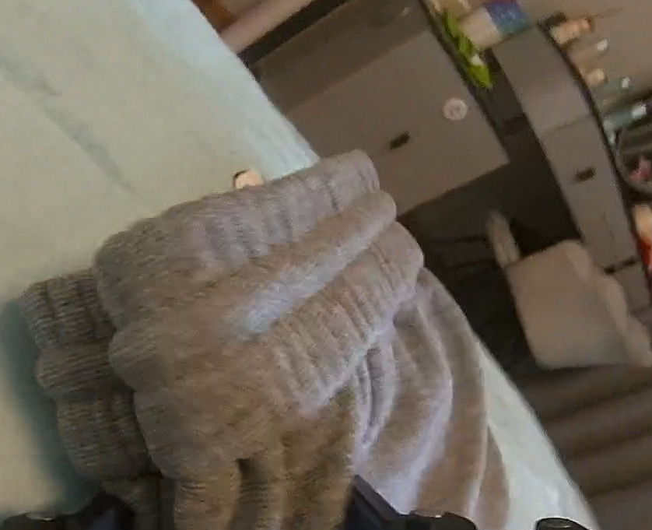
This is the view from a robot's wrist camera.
What's the camera depth reading for the surface at (594, 352) in inches? Use a full sentence.
The range from the camera to the surface at (594, 352) is 57.9 inches.
Can you estimate how far the surface at (143, 246) is from the surface at (315, 510) in inches? Use a full sentence.
The vector from the surface at (315, 510) to the surface at (143, 246) has a length of 2.7 inches.
the surface at (351, 426) vs the surface at (499, 85), which is further away
Use a full sentence.
From the camera's viewpoint, the farther of the surface at (351, 426) and the surface at (499, 85) is the surface at (499, 85).
For this image, is the surface at (180, 169) less than 3 inches away from the camera? (Y/N)
N
Is the surface at (387, 141) nearer to the camera than the surface at (143, 246), or the other way round? Use a full sentence.
Looking at the surface at (143, 246) and the surface at (387, 141), what sits nearer the lens is the surface at (143, 246).
Distance between the surface at (499, 85) and the surface at (387, 141) please
Measure in inches. Use a full sentence.
The vector from the surface at (499, 85) to the surface at (387, 141) has a length of 14.9 inches.
distance from camera to the surface at (315, 510) in inches? Use a full sentence.
In this image, the depth of the surface at (315, 510) is roughly 4.7 inches.
How far from the surface at (351, 426) is the surface at (180, 169) in inches? Use a full sentence.
The surface at (180, 169) and the surface at (351, 426) are 4.9 inches apart.
